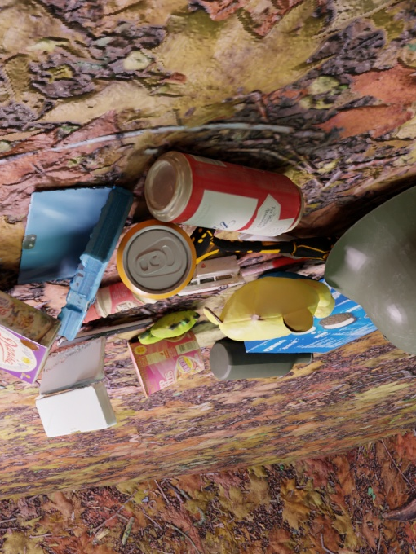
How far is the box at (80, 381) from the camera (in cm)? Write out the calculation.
Edge pixels: (67, 346), (78, 432)
Actual size ≈ 13.3 cm
Apparent size = √((78 - 67)² + (432 - 346)²) = 87 px
Focal length ≈ 750 px
Distance = focal length × actual size / apparent size = 750 × 13.3 / 87 = 114.7 cm
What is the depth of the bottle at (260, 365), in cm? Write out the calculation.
Edge pixels: (209, 359), (312, 359)
Actual size ≈ 19.0 cm
Apparent size = 312 - 209 = 103 px
Distance = focal length × actual size / apparent size = 750 × 19.0 / 103 = 138.3 cm
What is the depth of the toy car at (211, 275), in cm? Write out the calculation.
Edge pixels: (178, 292), (244, 280)
Actual size ≈ 8.7 cm
Apparent size = √((244 - 178)² + (292 - 280)²) = 67 px
Distance = focal length × actual size / apparent size = 750 × 8.7 / 67 = 97.4 cm
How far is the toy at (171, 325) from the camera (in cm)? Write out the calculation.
Edge pixels: (137, 338), (198, 317)
Actual size ≈ 10.0 cm
Apparent size = √((198 - 137)² + (338 - 317)²) = 65 px
Distance = focal length × actual size / apparent size = 750 × 10.0 / 65 = 115.4 cm
